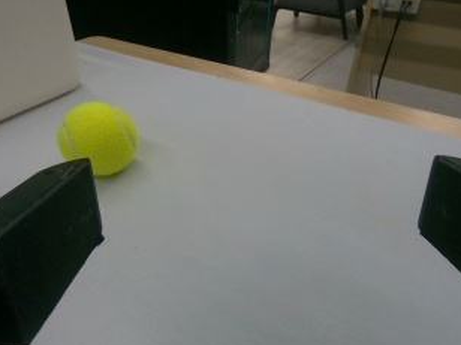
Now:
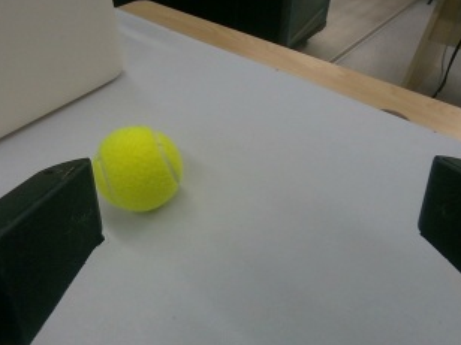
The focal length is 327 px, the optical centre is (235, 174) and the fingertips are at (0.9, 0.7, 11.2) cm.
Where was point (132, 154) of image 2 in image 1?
[93, 117]
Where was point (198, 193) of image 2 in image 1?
[154, 164]
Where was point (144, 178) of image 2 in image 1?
[104, 137]
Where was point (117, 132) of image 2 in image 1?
[80, 105]
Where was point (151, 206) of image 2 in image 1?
[111, 170]
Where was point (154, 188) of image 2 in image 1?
[114, 147]
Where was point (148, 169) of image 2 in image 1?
[108, 130]
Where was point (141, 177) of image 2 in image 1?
[102, 136]
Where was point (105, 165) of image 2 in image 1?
[70, 128]
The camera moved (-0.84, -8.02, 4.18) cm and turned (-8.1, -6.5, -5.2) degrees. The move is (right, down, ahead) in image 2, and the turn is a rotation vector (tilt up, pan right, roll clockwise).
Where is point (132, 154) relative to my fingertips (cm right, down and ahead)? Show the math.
Same point in image 1: (93, 117)
Lens distortion: small
Corrected for the turn = (93, 117) rotated by (8.1, 6.5, 5.2) degrees = (139, 60)
Disparity in y = 60 - 154 = -94 px
Pixels from centre = 60 - 174 = -114 px
Depth = (focal length × move down - pixels from centre × move ahead) / disparity = (327 × (-8.02) - (-114) × 4.18) / (-94) = (-2622.54 - (-476.52)) / (-94) = -2146.02 / (-94) = 22.8 cm
Right of the camera = (x - centre x) × depth / focal length = (132 - 235) × 22.8 / 327 = -7.2 cm
Down from the camera = (y - centre y) × depth / focal length = (154 - 174) × 22.8 / 327 = -1.4 cm
From the fingertips = (right, down, depth) - fingertips = (-7.2, -1.4, 22.8) - (0.9, 0.7, 11.2) = (-8.1, -2.1, 11.6) cm
Would the fingertips close on that exact spot? no
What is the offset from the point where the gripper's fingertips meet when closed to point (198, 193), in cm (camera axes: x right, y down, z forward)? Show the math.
Same point in image 1: (154, 164)
Lens distortion: small
Corrected for the turn = (154, 164) rotated by (8.1, 6.5, 5.2) degrees = (195, 112)
Disparity in y = 112 - 193 = -81 px
Pixels from centre = 112 - 174 = -62 px
Depth = (focal length × move down - pixels from centre × move ahead) / disparity = (327 × (-8.02) - (-62) × 4.18) / (-81) = (-2622.54 - (-259.16)) / (-81) = -2363.38 / (-81) = 29.2 cm
Right of the camera = (x - centre x) × depth / focal length = (198 - 235) × 29.2 / 327 = -3.3 cm
Down from the camera = (y - centre y) × depth / focal length = (193 - 174) × 29.2 / 327 = 1.7 cm
From the fingertips = (right, down, depth) - fingertips = (-3.3, 1.7, 29.2) - (0.9, 0.7, 11.2) = (-4.2, 1.0, 18.0) cm
Would the fingertips close on that exact spot? no
